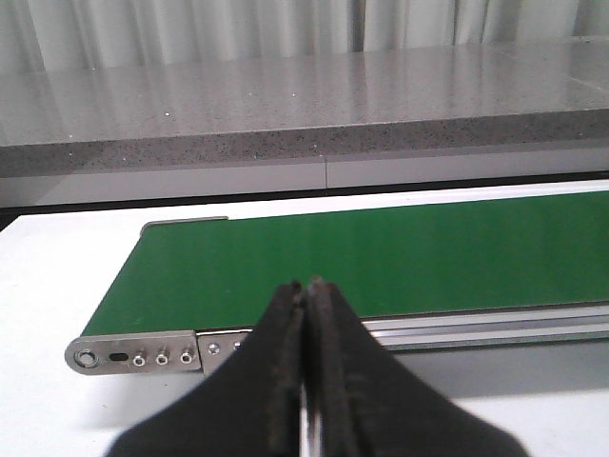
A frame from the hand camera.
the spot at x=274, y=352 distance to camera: 83 mm
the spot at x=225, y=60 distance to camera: 1121 mm
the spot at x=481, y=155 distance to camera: 600 mm
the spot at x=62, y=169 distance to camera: 605 mm
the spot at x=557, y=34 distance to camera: 1180 mm
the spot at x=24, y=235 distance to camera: 581 mm
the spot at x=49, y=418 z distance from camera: 323 mm
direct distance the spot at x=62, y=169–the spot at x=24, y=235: 93 mm
